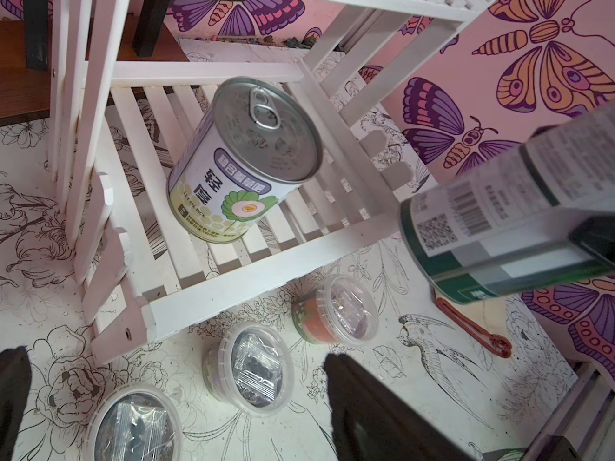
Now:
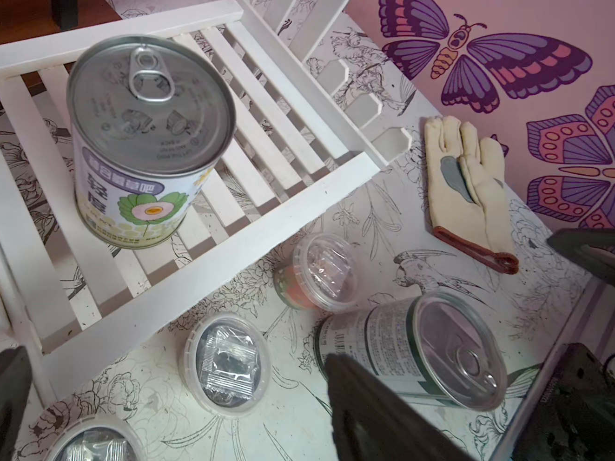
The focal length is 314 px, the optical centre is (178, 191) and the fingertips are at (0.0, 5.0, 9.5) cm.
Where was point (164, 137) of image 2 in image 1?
[274, 154]
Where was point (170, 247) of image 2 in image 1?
[235, 249]
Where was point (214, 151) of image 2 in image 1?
[307, 172]
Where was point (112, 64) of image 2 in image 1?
[238, 95]
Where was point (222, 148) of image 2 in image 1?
[312, 172]
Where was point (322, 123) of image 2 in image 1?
[358, 179]
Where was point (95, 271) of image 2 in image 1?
[178, 251]
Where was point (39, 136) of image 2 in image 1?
[142, 136]
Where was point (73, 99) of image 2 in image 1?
[214, 112]
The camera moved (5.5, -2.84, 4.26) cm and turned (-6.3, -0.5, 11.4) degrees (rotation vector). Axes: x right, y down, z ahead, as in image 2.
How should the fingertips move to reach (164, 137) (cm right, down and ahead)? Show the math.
Same point in image 1: (274, 154)
Lens distortion: small
With the camera's turn undone = (274, 154) rotated by (6.3, 0.5, -11.4) degrees = (266, 99)
Disparity in x = 266 − 164 = 102 px
Pixels from centre = 266 − 178 = 88 px
Depth = (focal length × move right − pixels from centre × move ahead) ÷ disparity = (314 × 5.5 − 88 × 4.26) ÷ 102 = (1727 − 374.88) ÷ 102 = 1352.12 ÷ 102 = 13.3 cm
Right of the camera = (x − centre x) × depth ÷ focal length = (164 − 178) × 13.3 ÷ 314 = -0.6 cm
Down from the camera = (y − centre y) × depth ÷ focal length = (137 − 191) × 13.3 ÷ 314 = -2.3 cm
From the fingertips = (right, down, depth) − fingertips = (-0.6, -2.3, 13.3) − (0.0, 5.0, 9.5) = (-0.6, -7.3, 3.8) cm
Would closing now pinch that exact spot? no
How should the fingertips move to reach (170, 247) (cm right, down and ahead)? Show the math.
Same point in image 1: (235, 249)
Lens distortion: small
With the camera's turn undone = (235, 249) rotated by (6.3, 0.5, -11.4) degrees = (244, 202)
Disparity in x = 244 − 170 = 74 px
Pixels from centre = 244 − 178 = 66 px
Depth = (focal length × move right − pixels from centre × move ahead) ÷ disparity = (314 × 5.5 − 66 × 4.26) ÷ 74 = (1727 − 281.16) ÷ 74 = 1445.84 ÷ 74 = 19.5 cm
Right of the camera ≈ -0.5 cm
Down from the camera ≈ 3.3 cm
From the fingertips = (right, down, depth) − fingertips = (-0.5, 3.3, 19.5) − (0.0, 5.0, 9.5) = (-0.5, -1.7, 10.0) cm
Would closing now pinch that exact spot? no
